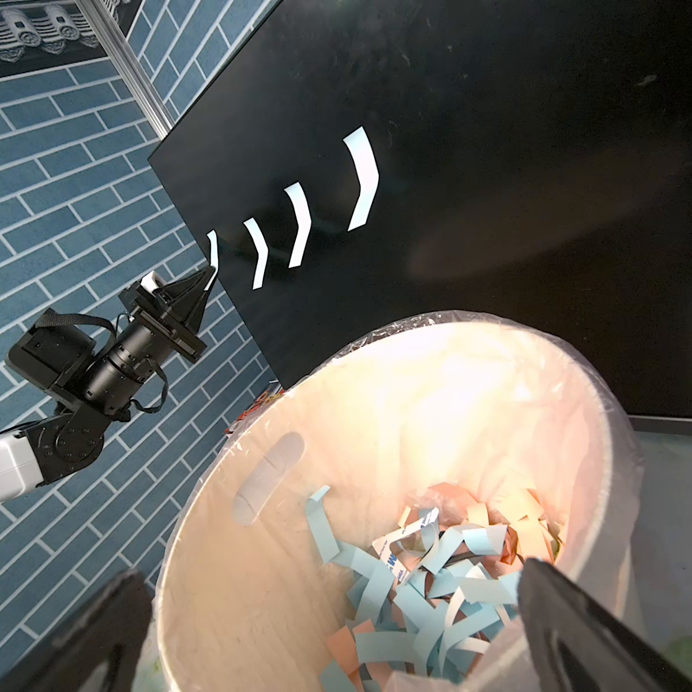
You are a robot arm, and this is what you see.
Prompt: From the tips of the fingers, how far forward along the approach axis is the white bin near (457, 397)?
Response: approximately 22 cm

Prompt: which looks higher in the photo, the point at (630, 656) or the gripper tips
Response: the gripper tips

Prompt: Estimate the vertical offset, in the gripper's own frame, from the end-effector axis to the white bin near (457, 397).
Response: 9 cm down

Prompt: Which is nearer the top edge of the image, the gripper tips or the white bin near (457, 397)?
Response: the white bin near (457, 397)

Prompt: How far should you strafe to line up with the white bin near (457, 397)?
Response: 11 cm right

